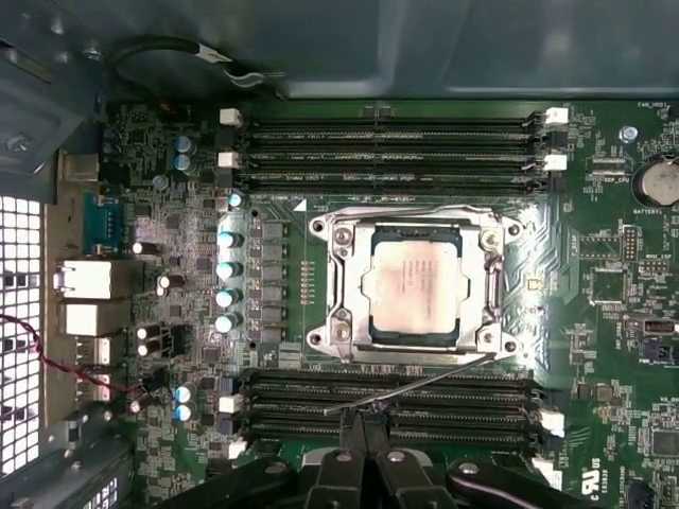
Can you tell how far the surface at x=211, y=474 is from the camera in cm? -> 21.4 cm.
Estimate the depth separation of the surface at x=449, y=286 relative to the surface at x=18, y=128. (in cm) -> 5.3 cm.
How far away from the viewer does the surface at x=268, y=404 sit in cm? -> 20.8 cm.
How much distance separates the camera from the surface at x=433, y=169 in cm? -> 20.2 cm.
How far into the scene is the surface at x=84, y=336, counting from the camera in cm? -> 20.3 cm.
Camera-to-surface at x=581, y=340 range in cm? -> 20.1 cm.
